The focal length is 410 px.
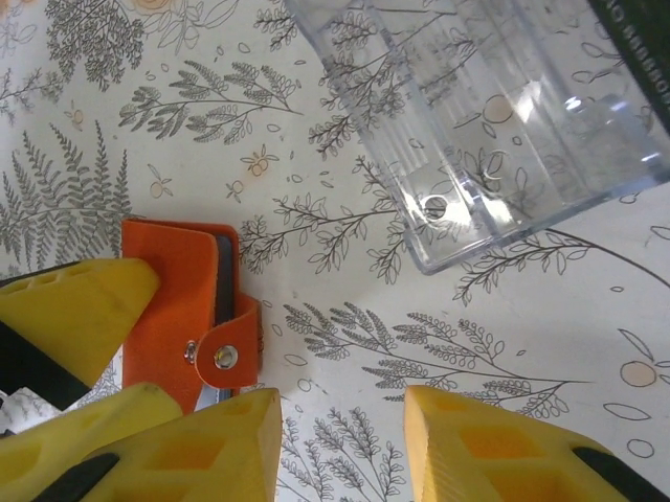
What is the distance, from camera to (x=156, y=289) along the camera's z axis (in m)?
0.187

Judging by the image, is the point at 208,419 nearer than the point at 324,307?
Yes

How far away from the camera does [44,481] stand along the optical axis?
0.073m

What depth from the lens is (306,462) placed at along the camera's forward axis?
0.177 metres

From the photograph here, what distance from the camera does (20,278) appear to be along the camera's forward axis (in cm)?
17.5

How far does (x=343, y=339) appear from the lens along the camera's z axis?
16.3cm

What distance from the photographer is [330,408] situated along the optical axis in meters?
0.169

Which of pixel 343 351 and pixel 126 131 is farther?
pixel 126 131

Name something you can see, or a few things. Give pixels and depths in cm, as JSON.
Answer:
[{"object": "tray", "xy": [483, 135], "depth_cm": 13.2}, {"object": "holder", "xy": [169, 282], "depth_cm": 18.4}]

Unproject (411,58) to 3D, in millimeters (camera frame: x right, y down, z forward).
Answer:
(25, -66, 139)

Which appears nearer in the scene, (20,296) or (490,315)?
(490,315)

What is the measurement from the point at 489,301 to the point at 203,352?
107 millimetres

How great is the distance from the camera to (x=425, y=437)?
0.074 metres

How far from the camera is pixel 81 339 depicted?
17.3cm

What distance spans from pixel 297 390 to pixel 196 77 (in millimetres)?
146

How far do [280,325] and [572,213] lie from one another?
0.118m

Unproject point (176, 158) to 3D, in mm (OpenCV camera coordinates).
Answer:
(-77, -44, 195)

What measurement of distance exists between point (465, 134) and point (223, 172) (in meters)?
0.105
